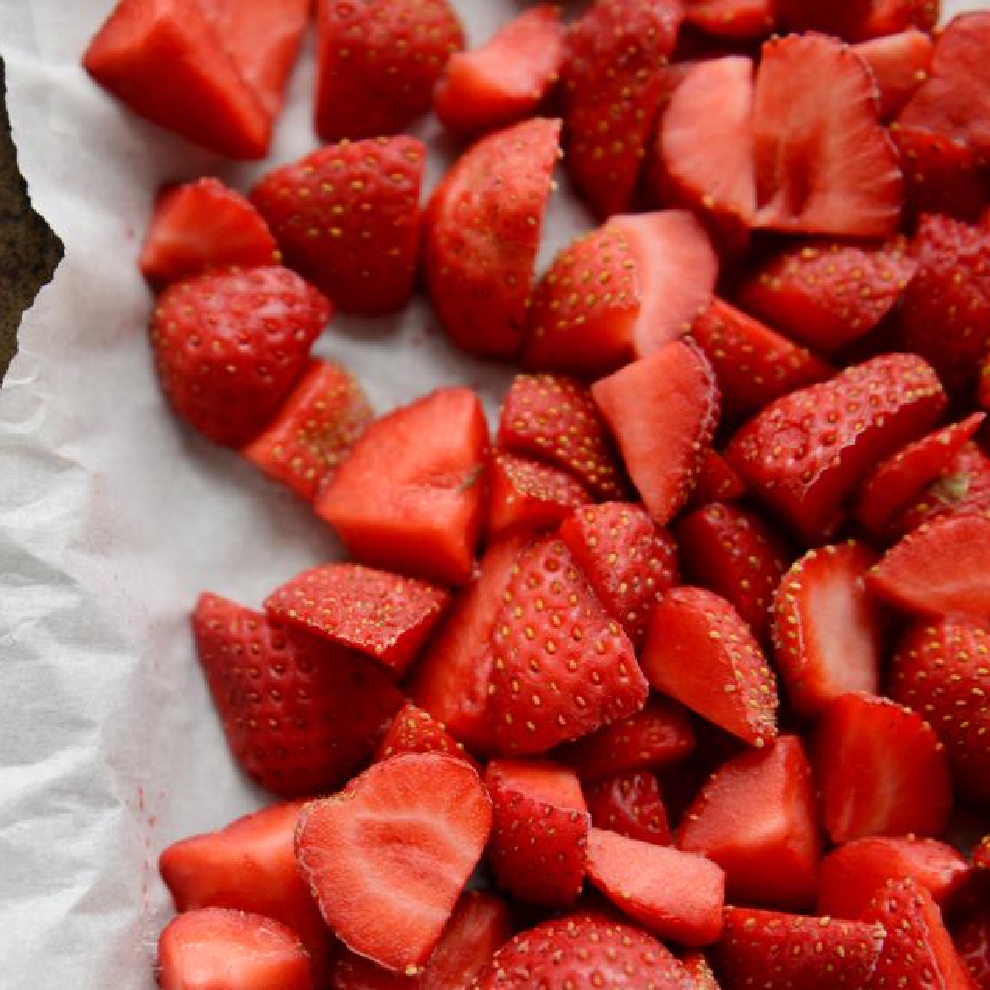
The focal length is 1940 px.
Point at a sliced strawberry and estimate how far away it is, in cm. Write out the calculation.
Position in the image: (489, 235)
Edges: (464, 349), (517, 125)
Apparent size = √((517 − 464)² + (349 − 125)²) = 230 px
Real size ≈ 2.8 cm
Depth = focal length × real size ÷ apparent size = 1940 × 2.8 ÷ 230 = 23.6 cm
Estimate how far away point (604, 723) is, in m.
0.220
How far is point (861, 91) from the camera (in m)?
0.234
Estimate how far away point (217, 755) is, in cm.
23.1
